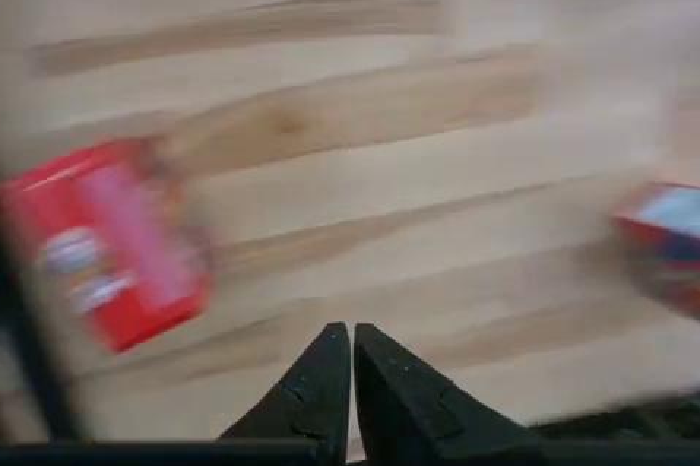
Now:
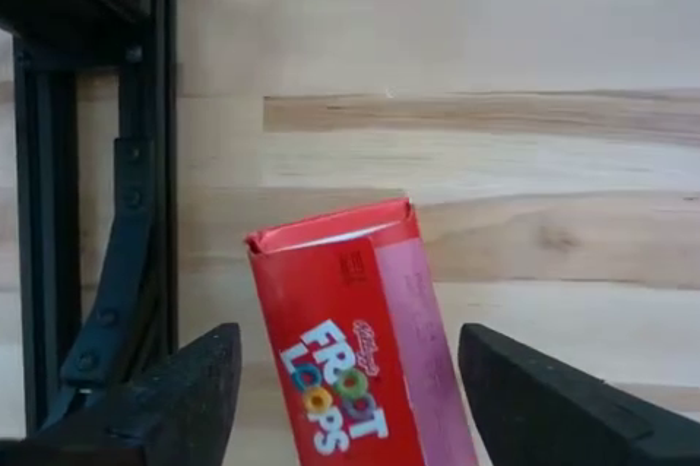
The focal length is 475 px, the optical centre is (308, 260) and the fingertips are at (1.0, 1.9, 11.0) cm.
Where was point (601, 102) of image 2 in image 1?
[301, 9]
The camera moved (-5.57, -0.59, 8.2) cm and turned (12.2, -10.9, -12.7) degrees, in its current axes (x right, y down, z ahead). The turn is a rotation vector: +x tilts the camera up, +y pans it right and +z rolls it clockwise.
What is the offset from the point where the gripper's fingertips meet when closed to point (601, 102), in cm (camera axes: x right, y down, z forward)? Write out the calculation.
In image 1: (301, 9)
Lens distortion: small
With the camera's turn undone = (301, 9) rotated by (-12.2, 10.9, 12.7) degrees = (431, 136)
Shift in x = 431 − 601 = -170 px
Pixels from centre = 431 − 308 = 123 px
Depth = (focal length × move right − pixels from centre × move ahead) / shift = (475 × (-5.57) − 123 × 8.2) / (-170) = (-2645.75 − 1008.6) / (-170) = -3654.35 / (-170) = 21.5 cm
Right of the camera = (x − centre x) × depth / focal length = (601 − 308) × 21.5 / 475 = 13.3 cm
Down from the camera = (y − centre y) × depth / focal length = (102 − 260) × 21.5 / 475 = -7.2 cm
Offset = (right, down, depth) − fingertips = (13.3, -7.2, 21.5) − (1.0, 1.9, 11.0) = (12.3, -9.1, 10.5) cm
Between the fingers? no
